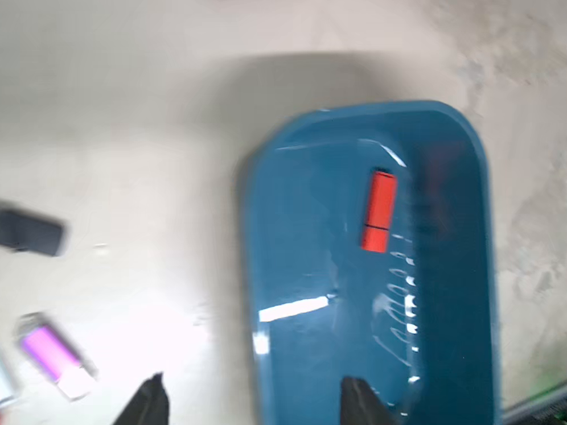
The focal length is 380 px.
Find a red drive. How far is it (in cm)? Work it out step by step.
Pixel: (383, 185)
Edge pixels: (372, 251), (386, 172)
Size in the image = √((386 − 372)² + (251 − 172)²) = 80 px
Real size ≈ 5.5 cm
Depth = focal length × real size / size in the image = 380 × 5.5 / 80 = 26.1 cm
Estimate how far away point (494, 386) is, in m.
0.244
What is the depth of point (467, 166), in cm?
23.6
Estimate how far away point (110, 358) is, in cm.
22.9
